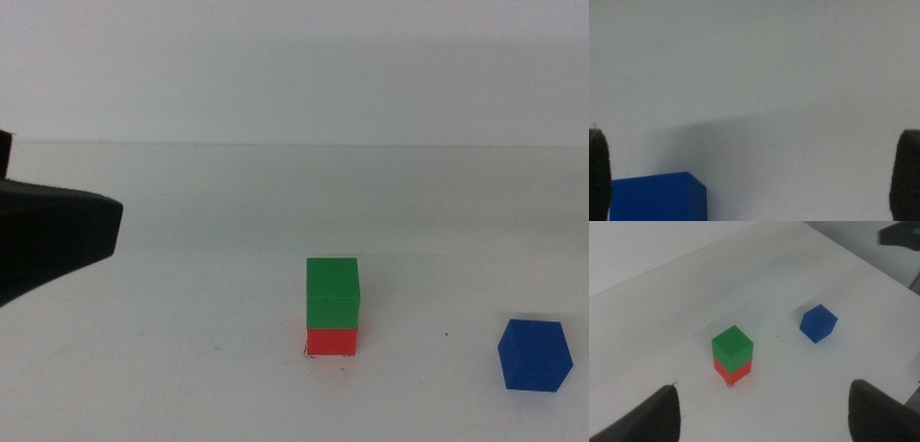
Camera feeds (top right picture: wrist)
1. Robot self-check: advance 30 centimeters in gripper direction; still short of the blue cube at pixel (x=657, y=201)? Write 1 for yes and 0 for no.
0
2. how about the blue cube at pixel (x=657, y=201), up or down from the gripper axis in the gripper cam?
down
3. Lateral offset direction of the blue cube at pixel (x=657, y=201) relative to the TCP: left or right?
left
